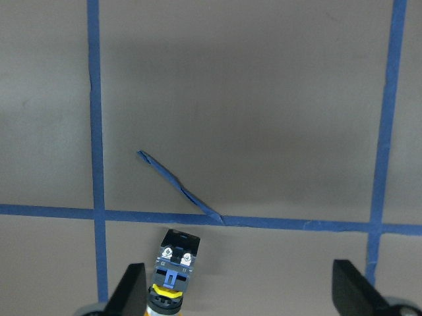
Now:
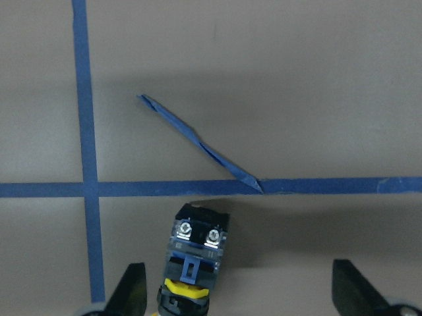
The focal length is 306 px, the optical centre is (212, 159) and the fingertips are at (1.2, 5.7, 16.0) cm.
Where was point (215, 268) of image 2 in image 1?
[187, 278]
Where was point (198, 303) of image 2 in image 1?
[174, 301]
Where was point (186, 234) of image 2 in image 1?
[168, 255]
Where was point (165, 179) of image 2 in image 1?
[154, 211]
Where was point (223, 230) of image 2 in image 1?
[193, 255]
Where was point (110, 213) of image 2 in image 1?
[113, 232]
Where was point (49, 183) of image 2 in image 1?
[68, 208]
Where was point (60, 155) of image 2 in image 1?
[76, 189]
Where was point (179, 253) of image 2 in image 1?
[163, 268]
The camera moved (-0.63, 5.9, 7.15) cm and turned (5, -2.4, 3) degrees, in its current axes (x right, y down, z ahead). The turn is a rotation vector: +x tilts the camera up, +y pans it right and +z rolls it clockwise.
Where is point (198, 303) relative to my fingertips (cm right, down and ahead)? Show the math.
Same point in image 1: (174, 301)
Lens distortion: small
Without the rotation = (174, 301) rotated by (-5, 2.4, -3) degrees = (194, 336)
Disparity in y = 336 - 303 = 33 px
Pixels from centre = 336 - 159 = 177 px
Depth = (focal length · move down - pixels from centre · move ahead) / disparity = (306 · 5.9 - 177 · 7.15) / 33 = (1805.4 - 1265.55) / 33 = 539.85 / 33 = 16.4 cm
Right of the camera = (x - centre x) · depth / focal length = (198 - 212) · 16.4 / 306 = -0.8 cm
Down from the camera = (y - centre y) · depth / focal length = (303 - 159) · 16.4 / 306 = 7.7 cm
Offset = (right, down, depth) - fingertips = (-0.8, 7.7, 16.4) - (1.2, 5.7, 16.0) = (-2.0, 2.0, 0.4) cm
Would the fingertips close on that exact spot? no
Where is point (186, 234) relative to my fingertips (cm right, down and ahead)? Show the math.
Same point in image 1: (168, 255)
Lens distortion: small
Without the rotation = (168, 255) rotated by (-5, 2.4, -3) degrees = (186, 287)
Disparity in y = 287 - 234 = 53 px
Pixels from centre = 287 - 159 = 128 px
Depth = (focal length · move down - pixels from centre · move ahead) / disparity = (306 · 5.9 - 128 · 7.15) / 53 = (1805.4 - 915.2) / 53 = 890.2 / 53 = 16.8 cm
Right of the camera = (x - centre x) · depth / focal length = (186 - 212) · 16.8 / 306 = -1.4 cm
Down from the camera = (y - centre y) · depth / focal length = (234 - 159) · 16.8 / 306 = 4.1 cm
Offset = (right, down, depth) - fingertips = (-1.4, 4.1, 16.8) - (1.2, 5.7, 16.0) = (-2.6, -1.6, 0.8) cm
Would the fingertips close on that exact spot? maybe
